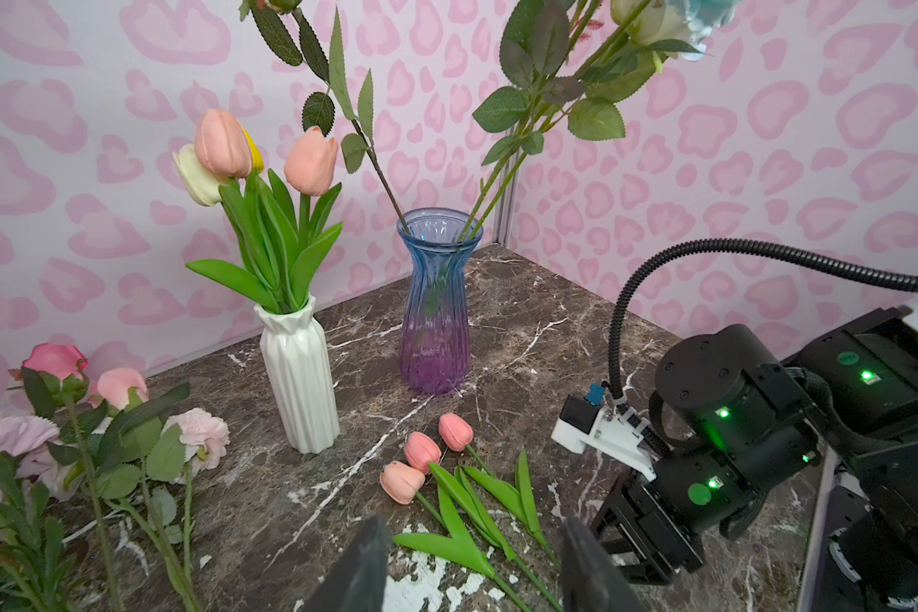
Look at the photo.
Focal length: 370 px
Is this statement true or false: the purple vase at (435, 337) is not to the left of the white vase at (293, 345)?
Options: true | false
true

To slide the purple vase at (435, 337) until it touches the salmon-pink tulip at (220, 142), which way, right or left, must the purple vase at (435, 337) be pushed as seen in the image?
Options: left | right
left

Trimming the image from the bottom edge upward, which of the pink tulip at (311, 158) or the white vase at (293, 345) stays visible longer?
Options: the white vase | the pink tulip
the pink tulip

